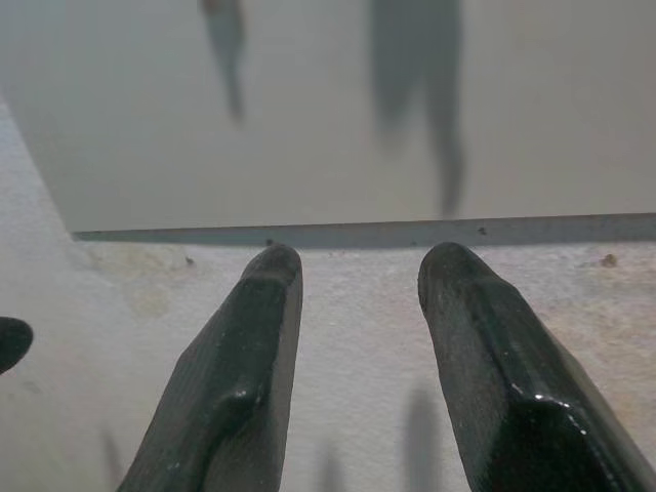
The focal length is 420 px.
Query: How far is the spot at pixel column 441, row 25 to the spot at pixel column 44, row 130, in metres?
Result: 0.179 metres
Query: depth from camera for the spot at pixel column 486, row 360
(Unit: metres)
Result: 0.063 metres
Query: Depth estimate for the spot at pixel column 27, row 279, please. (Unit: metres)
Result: 0.280 metres
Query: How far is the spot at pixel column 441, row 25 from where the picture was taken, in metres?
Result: 0.103 metres
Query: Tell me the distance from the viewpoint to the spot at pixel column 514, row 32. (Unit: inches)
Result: 3.8 inches
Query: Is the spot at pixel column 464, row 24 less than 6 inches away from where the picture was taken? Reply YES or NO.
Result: YES
